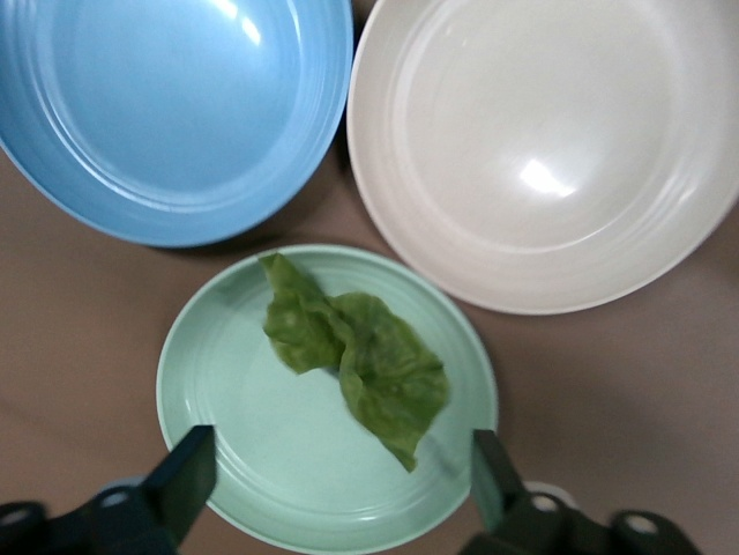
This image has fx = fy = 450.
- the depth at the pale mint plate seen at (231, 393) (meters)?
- Approx. 0.26 m
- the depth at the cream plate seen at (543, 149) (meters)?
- Approx. 0.22 m
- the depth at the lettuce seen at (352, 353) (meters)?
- Approx. 0.23 m
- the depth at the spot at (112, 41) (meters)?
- Approx. 0.22 m
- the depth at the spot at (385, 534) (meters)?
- Approx. 0.26 m
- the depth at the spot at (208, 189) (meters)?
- Approx. 0.23 m
